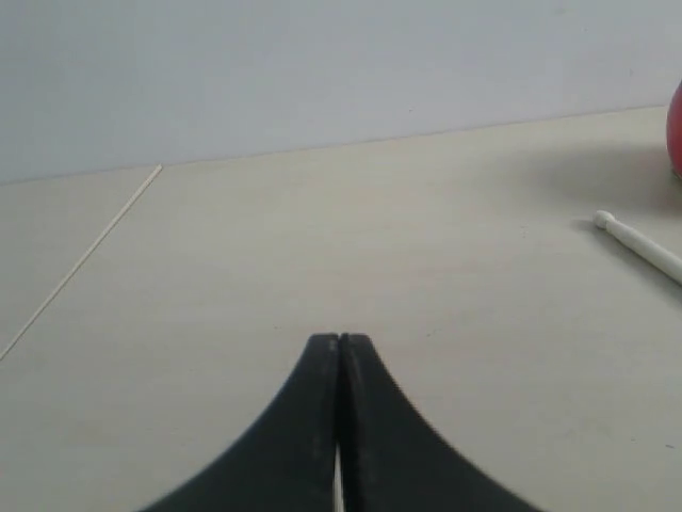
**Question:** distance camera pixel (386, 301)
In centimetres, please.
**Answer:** 41.4 cm.

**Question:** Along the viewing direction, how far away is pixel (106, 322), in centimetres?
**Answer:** 45.3 cm.

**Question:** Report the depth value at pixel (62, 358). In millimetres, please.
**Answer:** 423 mm.

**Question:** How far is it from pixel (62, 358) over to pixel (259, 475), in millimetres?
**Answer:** 421 mm.

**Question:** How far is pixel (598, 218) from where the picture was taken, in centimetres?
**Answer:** 44.7 cm.

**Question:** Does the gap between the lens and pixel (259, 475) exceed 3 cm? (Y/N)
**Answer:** Y.

